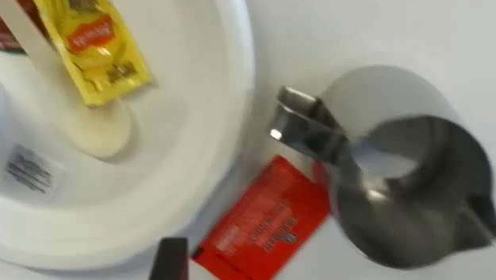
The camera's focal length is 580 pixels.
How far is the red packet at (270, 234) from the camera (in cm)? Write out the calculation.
Actual span ≈ 4.6 cm
Opposite edges: (235, 205), (294, 254)
Span in pixels = √((294 - 235)² + (254 - 205)²) = 77 px
Distance from the camera = focal length × actual span / span in pixels = 580 × 4.6 / 77 = 34.6 cm
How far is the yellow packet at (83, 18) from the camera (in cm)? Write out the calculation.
Actual span ≈ 3.5 cm
Opposite edges: (49, 35), (112, 5)
Span in pixels = √((112 - 49)² + (35 - 5)²) = 70 px
Distance from the camera = focal length × actual span / span in pixels = 580 × 3.5 / 70 = 29.0 cm
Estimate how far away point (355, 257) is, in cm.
34.9
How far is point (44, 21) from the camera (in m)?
0.293
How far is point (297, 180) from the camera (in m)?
0.328
